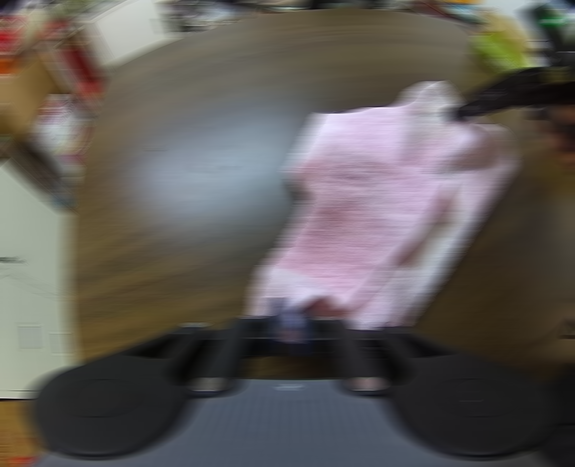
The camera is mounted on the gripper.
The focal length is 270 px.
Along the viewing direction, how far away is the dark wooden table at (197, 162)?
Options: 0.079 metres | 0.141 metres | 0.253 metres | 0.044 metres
0.253 metres
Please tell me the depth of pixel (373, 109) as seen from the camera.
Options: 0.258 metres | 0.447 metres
0.258 metres
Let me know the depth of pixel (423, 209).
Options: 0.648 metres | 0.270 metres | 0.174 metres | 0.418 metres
0.174 metres
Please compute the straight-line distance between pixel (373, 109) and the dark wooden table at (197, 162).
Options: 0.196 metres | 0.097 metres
0.196 metres
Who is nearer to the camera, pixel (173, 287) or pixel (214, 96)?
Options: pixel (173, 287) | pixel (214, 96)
pixel (173, 287)
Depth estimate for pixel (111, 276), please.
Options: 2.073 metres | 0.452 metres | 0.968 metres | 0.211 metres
0.211 metres
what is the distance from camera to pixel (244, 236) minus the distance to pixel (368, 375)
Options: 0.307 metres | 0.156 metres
0.156 metres
